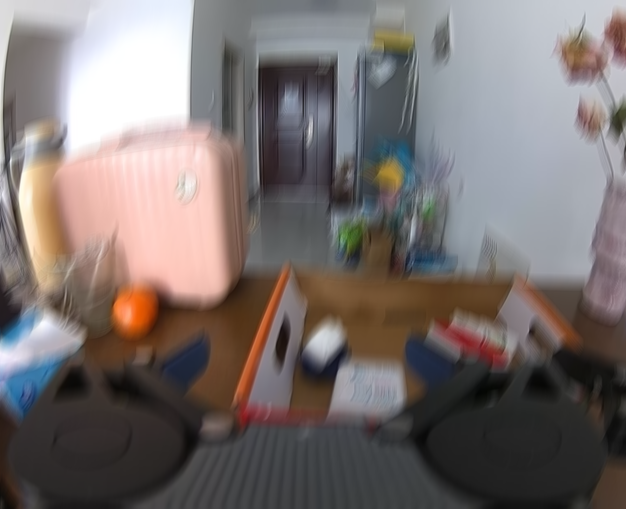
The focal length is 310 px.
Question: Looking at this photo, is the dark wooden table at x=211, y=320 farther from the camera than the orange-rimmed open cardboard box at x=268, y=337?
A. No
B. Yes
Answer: B

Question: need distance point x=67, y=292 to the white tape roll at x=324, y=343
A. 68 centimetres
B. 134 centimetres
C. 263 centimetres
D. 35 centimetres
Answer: D

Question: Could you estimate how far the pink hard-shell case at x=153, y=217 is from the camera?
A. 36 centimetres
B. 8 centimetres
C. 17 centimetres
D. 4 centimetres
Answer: A

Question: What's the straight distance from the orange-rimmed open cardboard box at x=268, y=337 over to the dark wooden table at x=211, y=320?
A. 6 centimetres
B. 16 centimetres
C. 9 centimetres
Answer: B

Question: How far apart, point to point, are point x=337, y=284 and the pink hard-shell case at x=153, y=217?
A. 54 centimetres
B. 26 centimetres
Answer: B

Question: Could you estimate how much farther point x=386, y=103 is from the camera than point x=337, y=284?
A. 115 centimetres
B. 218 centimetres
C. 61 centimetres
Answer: B

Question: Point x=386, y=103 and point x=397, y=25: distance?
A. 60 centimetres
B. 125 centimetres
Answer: B

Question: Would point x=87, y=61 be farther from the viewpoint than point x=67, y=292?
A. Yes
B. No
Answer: A

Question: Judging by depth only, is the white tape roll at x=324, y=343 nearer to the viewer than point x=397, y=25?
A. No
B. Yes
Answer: B

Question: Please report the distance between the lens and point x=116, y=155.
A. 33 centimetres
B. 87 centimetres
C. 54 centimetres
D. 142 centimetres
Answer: A

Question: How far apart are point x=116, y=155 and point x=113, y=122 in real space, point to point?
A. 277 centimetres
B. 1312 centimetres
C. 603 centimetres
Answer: A

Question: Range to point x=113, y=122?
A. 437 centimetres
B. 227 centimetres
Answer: B

